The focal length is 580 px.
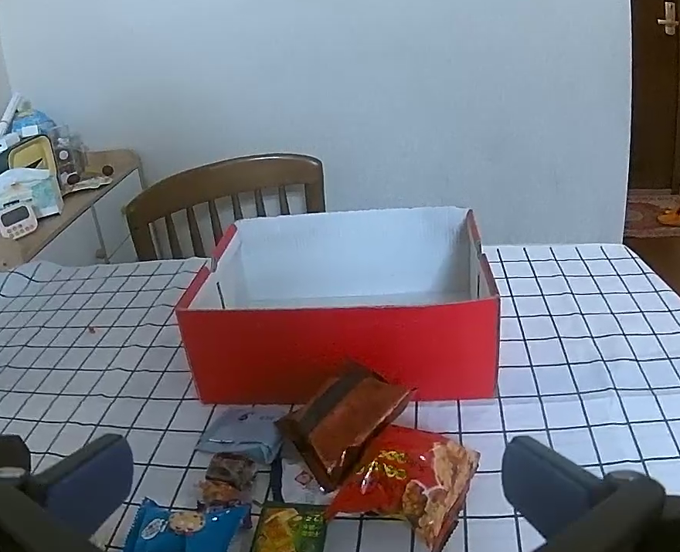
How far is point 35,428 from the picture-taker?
518 mm

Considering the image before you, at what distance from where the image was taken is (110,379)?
59.0cm

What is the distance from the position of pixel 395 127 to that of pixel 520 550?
1158mm

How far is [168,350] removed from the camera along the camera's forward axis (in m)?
0.634

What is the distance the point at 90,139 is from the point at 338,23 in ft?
2.332

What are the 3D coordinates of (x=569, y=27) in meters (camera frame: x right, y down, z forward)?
(0.557, -0.606, 1.225)

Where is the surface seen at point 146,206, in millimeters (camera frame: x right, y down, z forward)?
(-402, -148, 1149)

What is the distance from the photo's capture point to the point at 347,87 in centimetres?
133.3

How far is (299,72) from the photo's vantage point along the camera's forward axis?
1318mm

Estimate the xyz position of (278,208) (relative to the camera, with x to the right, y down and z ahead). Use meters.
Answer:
(-0.142, -0.159, 1.332)

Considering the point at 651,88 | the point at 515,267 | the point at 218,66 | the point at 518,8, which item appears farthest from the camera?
the point at 651,88

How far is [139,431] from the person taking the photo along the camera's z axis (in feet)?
1.671

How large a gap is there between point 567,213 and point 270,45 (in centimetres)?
87.2

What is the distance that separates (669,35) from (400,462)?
10.328 feet

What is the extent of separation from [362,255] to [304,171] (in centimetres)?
63.9

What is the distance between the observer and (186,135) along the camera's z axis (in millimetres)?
1400

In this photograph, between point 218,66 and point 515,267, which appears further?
point 218,66

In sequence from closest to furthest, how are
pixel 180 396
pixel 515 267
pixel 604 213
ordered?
pixel 180 396 < pixel 515 267 < pixel 604 213

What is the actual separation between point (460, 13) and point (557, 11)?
23.9 centimetres

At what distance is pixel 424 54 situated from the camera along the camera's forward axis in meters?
1.284

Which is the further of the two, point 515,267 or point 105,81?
point 105,81

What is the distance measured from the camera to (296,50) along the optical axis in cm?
129.6

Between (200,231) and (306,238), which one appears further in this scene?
(200,231)
